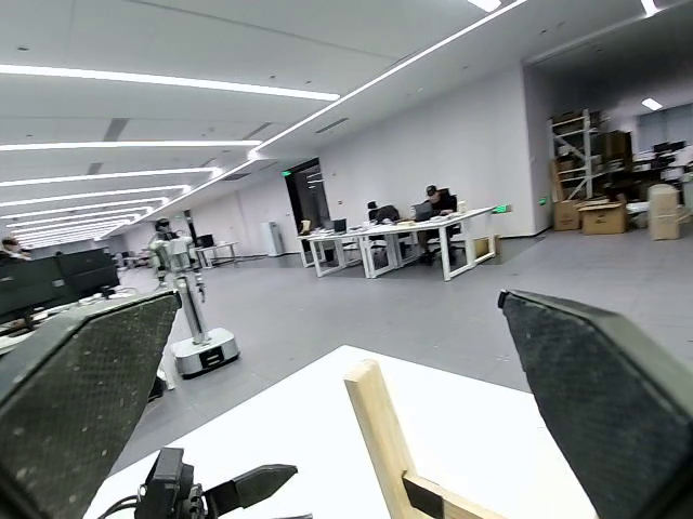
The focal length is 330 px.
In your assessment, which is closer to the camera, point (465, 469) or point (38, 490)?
point (38, 490)

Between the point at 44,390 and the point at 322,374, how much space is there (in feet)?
2.48

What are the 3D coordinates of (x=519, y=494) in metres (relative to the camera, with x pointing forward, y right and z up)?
(0.395, 0.213, -0.256)

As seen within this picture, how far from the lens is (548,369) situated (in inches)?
2.93

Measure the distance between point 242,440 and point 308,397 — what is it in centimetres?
15.1

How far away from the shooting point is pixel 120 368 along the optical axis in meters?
0.07

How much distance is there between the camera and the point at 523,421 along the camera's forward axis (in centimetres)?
50.7

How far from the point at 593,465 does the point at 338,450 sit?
20.92 inches

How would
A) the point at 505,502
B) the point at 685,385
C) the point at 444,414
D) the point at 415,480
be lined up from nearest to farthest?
the point at 685,385
the point at 415,480
the point at 505,502
the point at 444,414

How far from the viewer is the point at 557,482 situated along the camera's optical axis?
398mm

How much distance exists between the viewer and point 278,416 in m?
0.65

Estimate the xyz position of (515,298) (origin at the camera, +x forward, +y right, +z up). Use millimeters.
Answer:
(89, 47, -5)

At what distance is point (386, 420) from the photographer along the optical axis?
24.8cm

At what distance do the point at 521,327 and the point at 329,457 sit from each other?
515mm

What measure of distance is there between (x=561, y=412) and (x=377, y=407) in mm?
186

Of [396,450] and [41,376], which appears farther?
[396,450]

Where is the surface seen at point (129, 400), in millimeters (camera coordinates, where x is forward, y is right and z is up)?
(73, -47, -27)

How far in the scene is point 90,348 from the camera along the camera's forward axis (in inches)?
2.48

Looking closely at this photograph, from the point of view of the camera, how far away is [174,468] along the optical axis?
0.26 meters

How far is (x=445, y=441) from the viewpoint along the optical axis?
500 mm

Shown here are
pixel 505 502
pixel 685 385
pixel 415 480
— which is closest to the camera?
pixel 685 385

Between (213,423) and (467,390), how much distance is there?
51.1 cm
